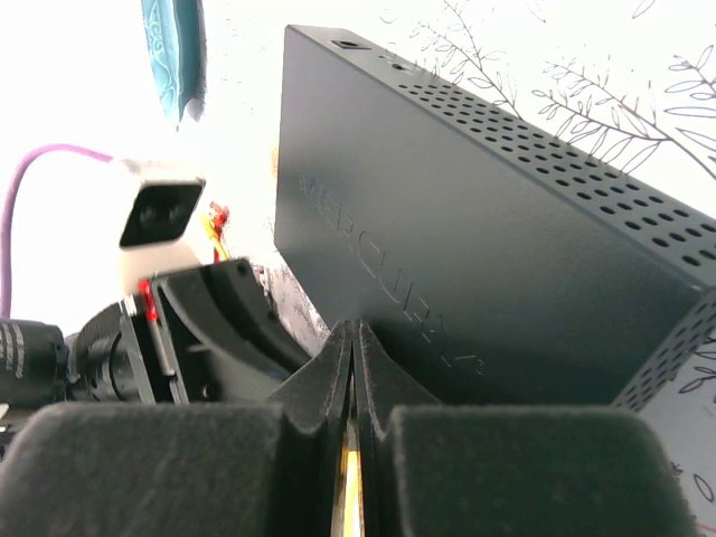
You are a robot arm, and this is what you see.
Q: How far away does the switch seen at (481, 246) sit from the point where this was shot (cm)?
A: 9.8 centimeters
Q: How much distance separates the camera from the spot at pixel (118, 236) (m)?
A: 0.215 meters
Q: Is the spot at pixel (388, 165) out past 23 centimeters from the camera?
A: No
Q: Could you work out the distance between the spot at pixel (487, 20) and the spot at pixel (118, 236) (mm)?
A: 189 millimeters
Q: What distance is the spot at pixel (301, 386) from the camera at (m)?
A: 0.089 meters
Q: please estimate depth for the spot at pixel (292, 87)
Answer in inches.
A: 6.4 inches
